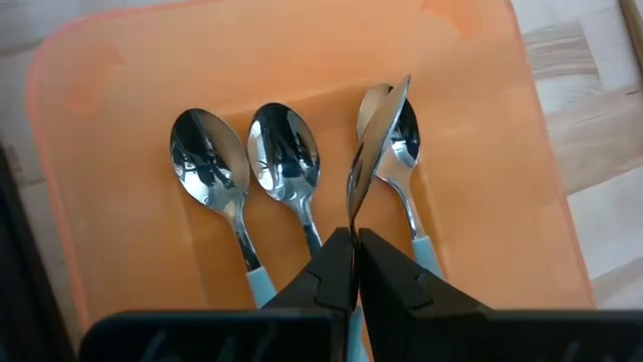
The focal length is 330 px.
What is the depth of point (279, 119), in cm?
13.1
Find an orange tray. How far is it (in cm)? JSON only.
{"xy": [222, 56], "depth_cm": 14.4}
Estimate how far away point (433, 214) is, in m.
0.155
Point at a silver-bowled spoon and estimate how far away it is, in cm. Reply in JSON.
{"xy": [282, 147], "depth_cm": 13.0}
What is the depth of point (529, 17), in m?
0.168
